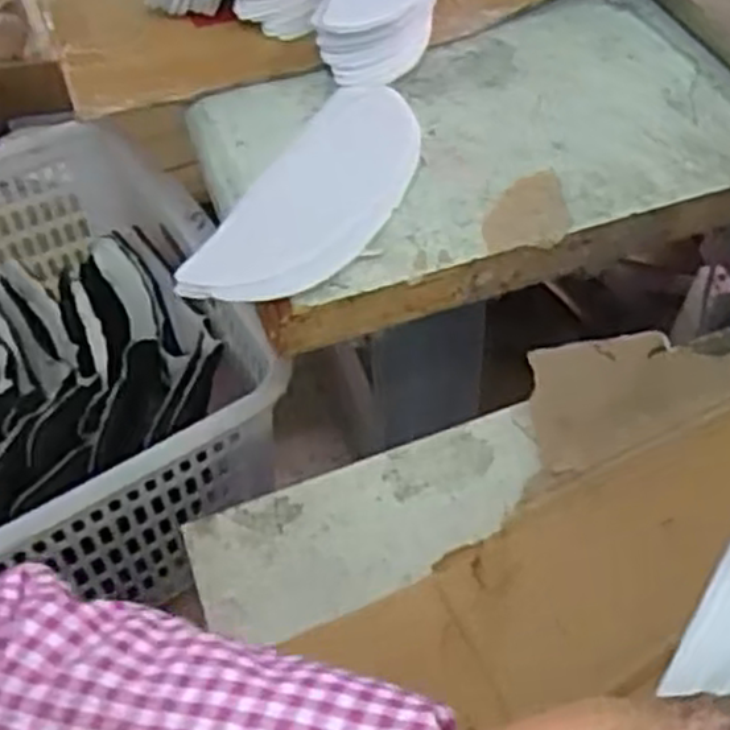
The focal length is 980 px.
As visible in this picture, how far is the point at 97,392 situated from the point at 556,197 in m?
0.410

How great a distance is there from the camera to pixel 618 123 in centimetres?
69.2

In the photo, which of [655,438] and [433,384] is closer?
[655,438]

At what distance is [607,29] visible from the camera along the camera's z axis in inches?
30.38

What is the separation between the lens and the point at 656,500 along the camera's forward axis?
54.8 centimetres

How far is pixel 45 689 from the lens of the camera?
32.6 cm

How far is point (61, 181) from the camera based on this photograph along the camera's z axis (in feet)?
3.206

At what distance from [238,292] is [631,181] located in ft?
0.901

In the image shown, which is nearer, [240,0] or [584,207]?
[584,207]

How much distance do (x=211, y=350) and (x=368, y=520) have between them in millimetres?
348

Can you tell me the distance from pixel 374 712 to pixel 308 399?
1.195 meters

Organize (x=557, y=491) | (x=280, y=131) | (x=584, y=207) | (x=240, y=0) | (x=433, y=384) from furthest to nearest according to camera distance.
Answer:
(x=433, y=384) → (x=240, y=0) → (x=280, y=131) → (x=584, y=207) → (x=557, y=491)

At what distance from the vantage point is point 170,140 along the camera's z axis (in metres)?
1.219

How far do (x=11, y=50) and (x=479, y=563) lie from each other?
1381mm

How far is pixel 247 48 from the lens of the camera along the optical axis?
767mm

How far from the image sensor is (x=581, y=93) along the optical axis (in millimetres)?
720

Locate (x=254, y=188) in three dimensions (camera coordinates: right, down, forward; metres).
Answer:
(-0.073, -0.118, 0.648)

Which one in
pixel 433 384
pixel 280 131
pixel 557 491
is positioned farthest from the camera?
pixel 433 384

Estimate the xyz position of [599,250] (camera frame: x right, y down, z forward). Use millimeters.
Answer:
(158, -77, 640)

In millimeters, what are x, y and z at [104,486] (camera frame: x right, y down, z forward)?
(-175, 80, 702)

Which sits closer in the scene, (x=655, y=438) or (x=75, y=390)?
(x=655, y=438)

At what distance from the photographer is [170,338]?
2.926ft

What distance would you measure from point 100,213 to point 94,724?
75.2 centimetres
